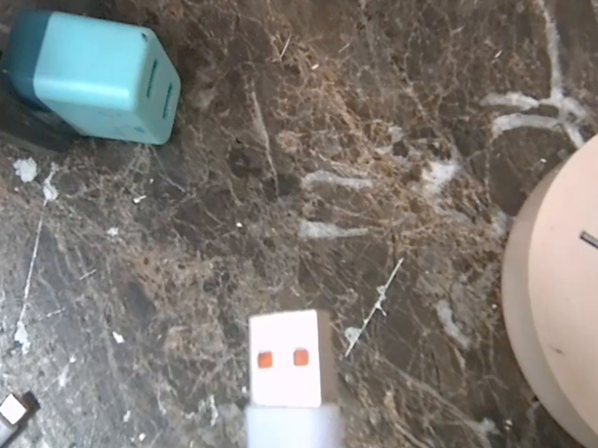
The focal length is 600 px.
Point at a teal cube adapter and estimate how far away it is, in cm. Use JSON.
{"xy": [93, 72], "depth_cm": 17.9}
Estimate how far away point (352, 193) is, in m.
0.205
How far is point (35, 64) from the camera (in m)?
0.180
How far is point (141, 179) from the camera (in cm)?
21.3
